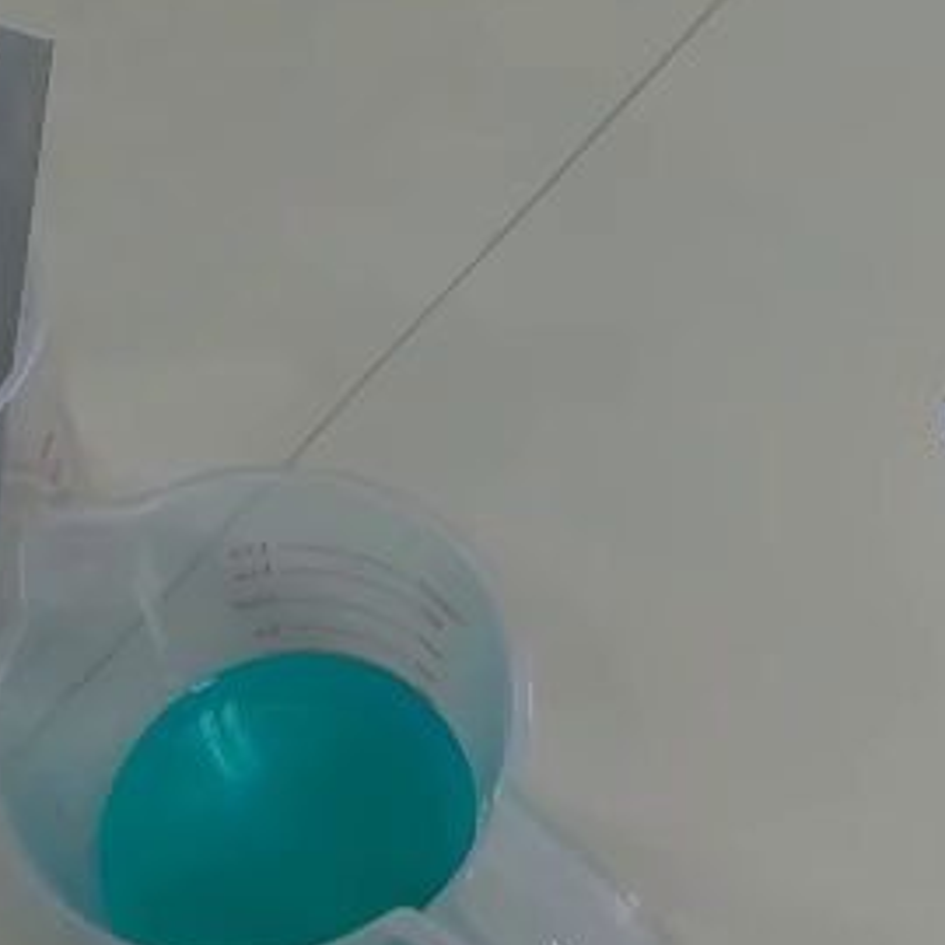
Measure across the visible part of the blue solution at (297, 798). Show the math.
Real span ≈ 7.8 cm
Opposite edges: (96, 865), (455, 746)
Apparent span = √((455 - 96)² + (865 - 746)²) = 378 px
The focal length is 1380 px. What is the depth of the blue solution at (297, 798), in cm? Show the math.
Distance from the camera = focal length · real span / apparent span = 1380 · 7.8 / 378 = 28.5 cm
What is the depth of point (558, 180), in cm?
45.5
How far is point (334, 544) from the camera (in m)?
0.307
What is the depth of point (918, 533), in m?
0.371
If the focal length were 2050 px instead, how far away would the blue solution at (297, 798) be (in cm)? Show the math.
Distance from the camera = focal length · real span / apparent span = 2050 · 7.8 / 378 = 42.3 cm
